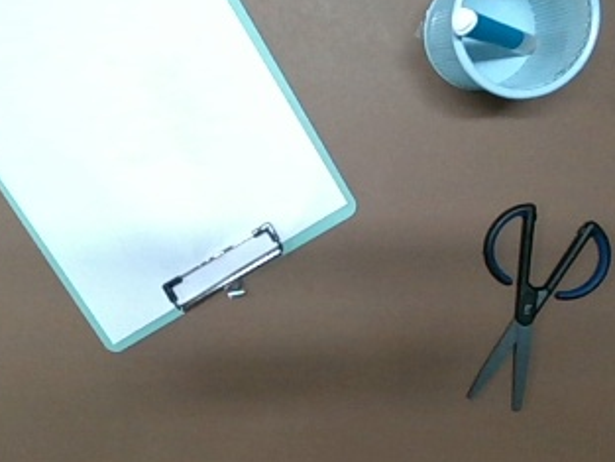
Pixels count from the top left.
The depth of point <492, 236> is 58 cm.
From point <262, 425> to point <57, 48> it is 32 cm.
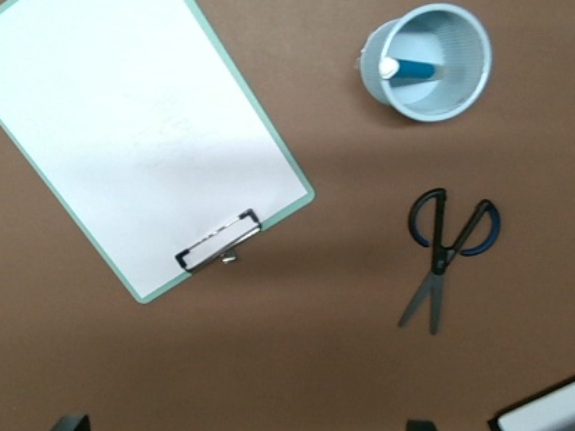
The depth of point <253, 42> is 51 cm.
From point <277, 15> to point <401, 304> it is 32 cm.
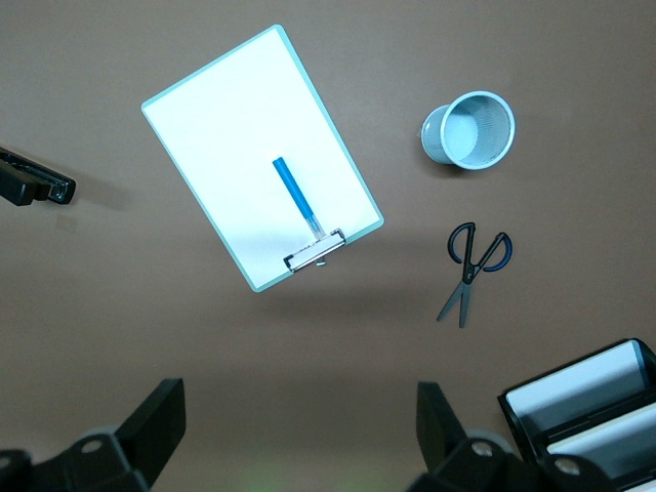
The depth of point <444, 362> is 63 cm.
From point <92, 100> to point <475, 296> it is 62 cm.
